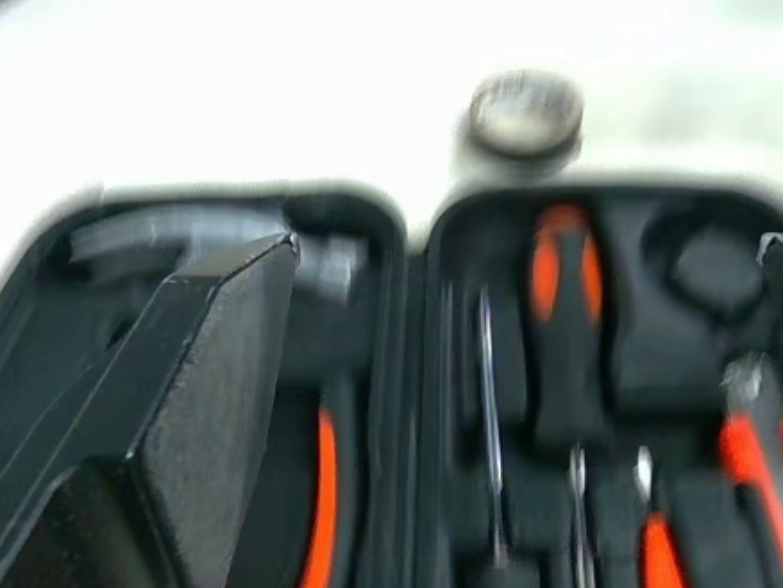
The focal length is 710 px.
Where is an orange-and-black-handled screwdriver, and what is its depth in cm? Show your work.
Pixel: (565, 279)
Edges: (529, 329), (602, 326)
Size in the image = sqrt((602 - 529)^2 + (329 - 326)^2) = 73 px
Physical size ≈ 2.3 cm
Depth = focal length * physical size / size in the image = 710 * 2.3 / 73 = 22.4 cm
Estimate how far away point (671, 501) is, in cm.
19.0
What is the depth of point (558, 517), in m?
0.186
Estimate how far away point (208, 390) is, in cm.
6.9
